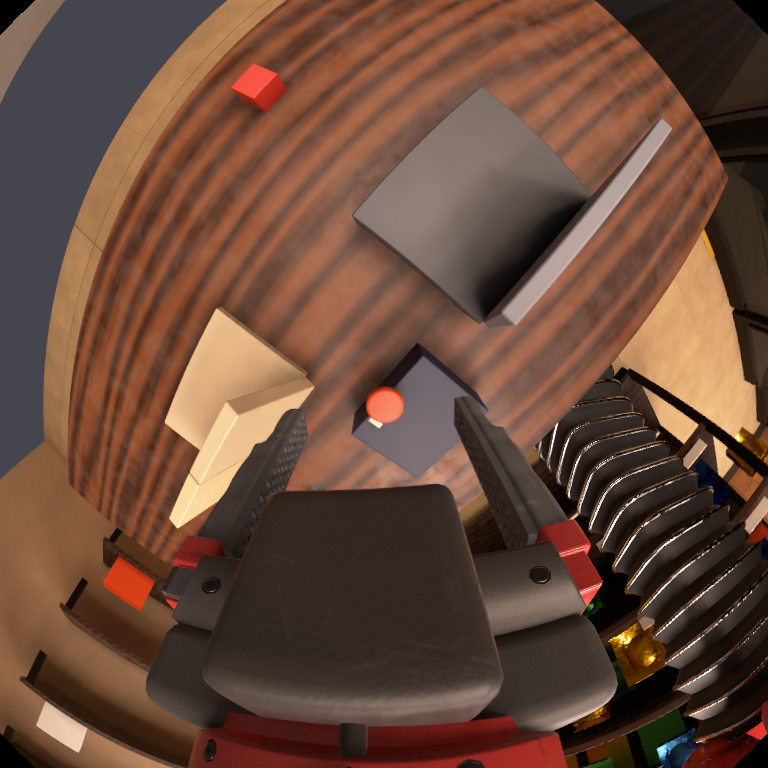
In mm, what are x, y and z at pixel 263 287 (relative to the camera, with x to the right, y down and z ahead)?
(-162, -129, 384)

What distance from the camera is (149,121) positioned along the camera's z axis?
783 millimetres

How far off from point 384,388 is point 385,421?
4.1 centimetres

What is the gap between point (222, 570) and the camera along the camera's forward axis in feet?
0.176

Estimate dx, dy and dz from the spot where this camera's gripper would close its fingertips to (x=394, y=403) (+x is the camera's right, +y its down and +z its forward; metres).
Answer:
(0.014, 0.004, 0.187)

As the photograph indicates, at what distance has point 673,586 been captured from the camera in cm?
31.3

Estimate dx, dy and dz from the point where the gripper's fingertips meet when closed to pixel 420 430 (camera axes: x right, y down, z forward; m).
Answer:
(0.050, 0.043, 0.234)

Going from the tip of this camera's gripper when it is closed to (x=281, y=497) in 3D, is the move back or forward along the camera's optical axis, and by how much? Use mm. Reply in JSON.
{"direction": "back", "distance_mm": 121}

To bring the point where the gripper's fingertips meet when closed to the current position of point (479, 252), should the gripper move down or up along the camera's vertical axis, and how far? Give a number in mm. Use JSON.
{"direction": "up", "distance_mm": 155}

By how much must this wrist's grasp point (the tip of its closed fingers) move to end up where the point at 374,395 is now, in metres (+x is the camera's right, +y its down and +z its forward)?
(-0.008, -0.005, 0.183)

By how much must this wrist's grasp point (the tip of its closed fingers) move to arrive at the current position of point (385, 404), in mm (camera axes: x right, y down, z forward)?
(4, 5, 187)

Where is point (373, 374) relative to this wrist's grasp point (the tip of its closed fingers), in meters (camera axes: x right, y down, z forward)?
(-0.012, -0.031, 0.267)

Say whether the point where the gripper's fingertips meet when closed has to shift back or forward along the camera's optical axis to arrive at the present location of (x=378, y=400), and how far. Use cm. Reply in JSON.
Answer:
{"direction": "forward", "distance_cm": 18.5}

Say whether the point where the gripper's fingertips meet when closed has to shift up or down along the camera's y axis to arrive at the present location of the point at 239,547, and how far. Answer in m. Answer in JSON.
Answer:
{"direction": "down", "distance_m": 0.030}

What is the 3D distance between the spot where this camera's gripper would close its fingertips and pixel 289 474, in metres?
0.059

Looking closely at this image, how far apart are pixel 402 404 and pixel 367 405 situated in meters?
0.040

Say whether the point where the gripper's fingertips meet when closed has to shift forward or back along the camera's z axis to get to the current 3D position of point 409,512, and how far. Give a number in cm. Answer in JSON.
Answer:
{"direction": "back", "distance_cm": 12.5}

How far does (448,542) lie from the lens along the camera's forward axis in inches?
1.42

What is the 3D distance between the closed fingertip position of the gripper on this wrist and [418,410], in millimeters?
227
